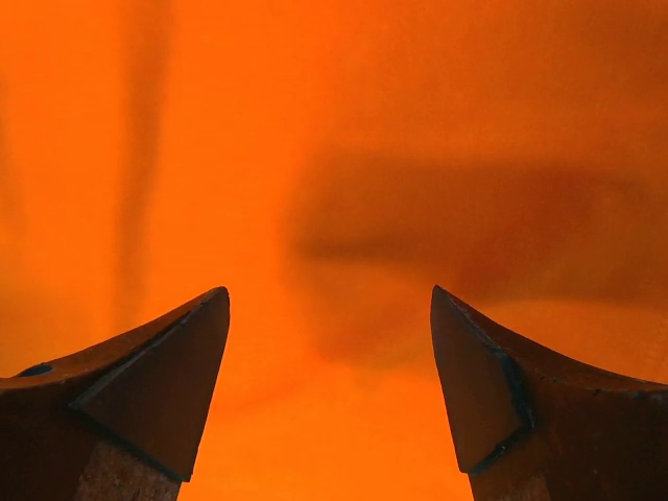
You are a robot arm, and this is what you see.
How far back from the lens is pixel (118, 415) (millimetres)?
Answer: 77
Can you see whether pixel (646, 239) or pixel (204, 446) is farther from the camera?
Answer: pixel (204, 446)
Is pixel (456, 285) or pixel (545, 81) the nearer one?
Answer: pixel (545, 81)
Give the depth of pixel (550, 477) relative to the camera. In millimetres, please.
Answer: 66
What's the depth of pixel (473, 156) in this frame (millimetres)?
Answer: 143
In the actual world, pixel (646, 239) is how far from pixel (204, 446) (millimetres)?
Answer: 243
